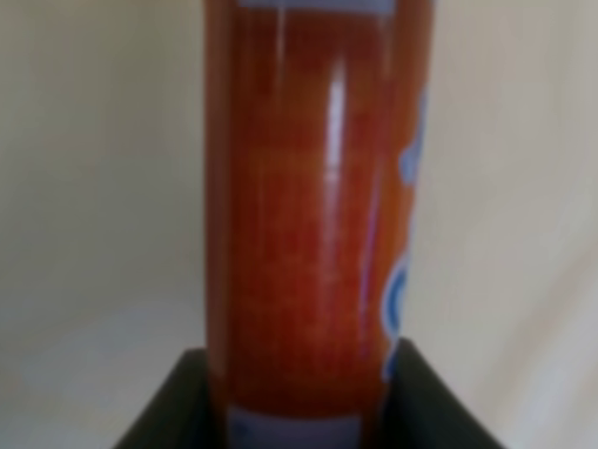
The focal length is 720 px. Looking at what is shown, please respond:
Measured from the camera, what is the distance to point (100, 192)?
236 mm

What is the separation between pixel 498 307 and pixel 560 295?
0.021m

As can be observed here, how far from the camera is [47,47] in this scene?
244 mm

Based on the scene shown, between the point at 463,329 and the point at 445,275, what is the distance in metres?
0.018

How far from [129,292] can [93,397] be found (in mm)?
33

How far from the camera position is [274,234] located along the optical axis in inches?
3.33

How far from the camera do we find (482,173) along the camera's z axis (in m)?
0.238

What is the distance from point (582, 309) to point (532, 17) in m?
0.101

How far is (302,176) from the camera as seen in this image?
82mm

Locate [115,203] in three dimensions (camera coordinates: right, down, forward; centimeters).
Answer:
(-5.9, -0.7, 23.5)

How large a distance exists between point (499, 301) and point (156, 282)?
110 millimetres

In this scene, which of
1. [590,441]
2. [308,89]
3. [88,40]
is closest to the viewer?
[308,89]

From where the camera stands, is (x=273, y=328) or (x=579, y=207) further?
(x=579, y=207)

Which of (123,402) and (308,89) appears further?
(123,402)

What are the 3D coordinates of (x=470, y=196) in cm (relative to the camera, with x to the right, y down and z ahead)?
(5.7, -0.9, 23.7)

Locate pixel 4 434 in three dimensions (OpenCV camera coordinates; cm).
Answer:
(-8.8, 6.3, 22.1)

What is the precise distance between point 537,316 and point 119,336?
0.132 m

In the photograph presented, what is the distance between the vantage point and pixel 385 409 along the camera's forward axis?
101 mm

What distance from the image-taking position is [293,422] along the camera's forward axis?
92mm

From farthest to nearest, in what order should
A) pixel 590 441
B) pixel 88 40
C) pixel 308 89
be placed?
1. pixel 88 40
2. pixel 590 441
3. pixel 308 89

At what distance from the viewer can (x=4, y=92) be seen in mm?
242

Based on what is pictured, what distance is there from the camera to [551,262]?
0.763ft

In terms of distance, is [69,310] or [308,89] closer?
[308,89]
